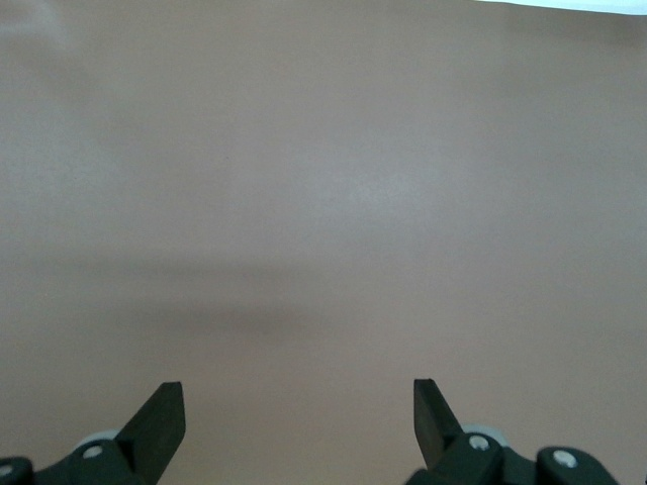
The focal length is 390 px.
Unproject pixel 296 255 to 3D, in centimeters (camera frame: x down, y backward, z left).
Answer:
(1.8, -63.8, 4.8)

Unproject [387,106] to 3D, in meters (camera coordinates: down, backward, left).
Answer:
(-0.221, -0.627, -0.099)

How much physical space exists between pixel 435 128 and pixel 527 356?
0.412 meters

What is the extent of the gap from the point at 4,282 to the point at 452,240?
2.395 ft

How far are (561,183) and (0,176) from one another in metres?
0.908

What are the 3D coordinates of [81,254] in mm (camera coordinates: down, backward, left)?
(16, -626, 395)

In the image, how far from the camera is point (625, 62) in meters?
0.633

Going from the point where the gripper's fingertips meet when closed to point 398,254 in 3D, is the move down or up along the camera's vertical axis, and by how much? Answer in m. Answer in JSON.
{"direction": "up", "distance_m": 0.043}

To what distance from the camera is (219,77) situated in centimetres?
61.8

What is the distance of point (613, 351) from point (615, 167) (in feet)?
1.020

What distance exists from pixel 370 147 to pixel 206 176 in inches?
10.52

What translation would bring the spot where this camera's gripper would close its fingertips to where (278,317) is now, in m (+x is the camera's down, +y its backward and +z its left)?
(0.061, -0.479, 0.067)

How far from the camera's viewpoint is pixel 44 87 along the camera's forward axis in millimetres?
612

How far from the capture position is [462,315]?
0.651 metres

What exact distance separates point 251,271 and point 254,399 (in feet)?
0.706

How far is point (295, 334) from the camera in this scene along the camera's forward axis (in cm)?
64.5

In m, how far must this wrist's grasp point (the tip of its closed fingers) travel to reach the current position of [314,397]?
0.526

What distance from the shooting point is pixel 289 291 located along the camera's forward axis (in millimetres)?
641

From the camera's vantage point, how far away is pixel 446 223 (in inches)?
25.24

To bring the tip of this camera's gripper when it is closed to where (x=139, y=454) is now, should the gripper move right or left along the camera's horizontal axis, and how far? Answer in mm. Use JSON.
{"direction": "left", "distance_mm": 47}

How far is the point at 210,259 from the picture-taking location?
63.4cm

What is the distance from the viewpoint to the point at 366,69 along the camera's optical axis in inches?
24.52
